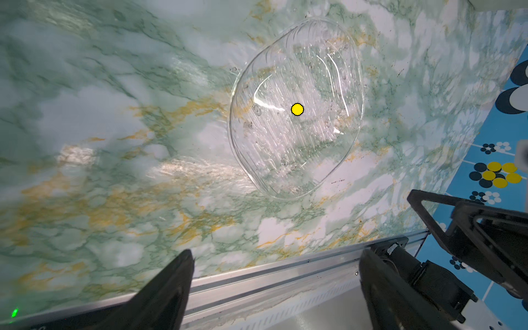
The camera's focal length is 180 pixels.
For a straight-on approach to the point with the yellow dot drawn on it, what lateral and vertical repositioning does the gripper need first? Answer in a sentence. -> 0.024 m to the right and 0.042 m up to line up with the point with the yellow dot drawn on it.
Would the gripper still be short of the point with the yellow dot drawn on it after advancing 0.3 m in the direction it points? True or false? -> False.
